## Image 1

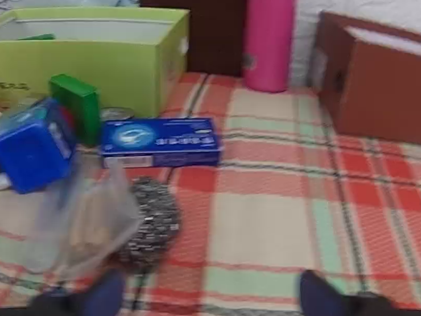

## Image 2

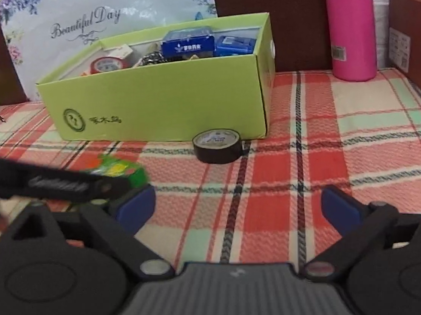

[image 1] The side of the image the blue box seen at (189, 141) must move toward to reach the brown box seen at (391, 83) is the right.
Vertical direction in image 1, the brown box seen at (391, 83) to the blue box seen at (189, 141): down.
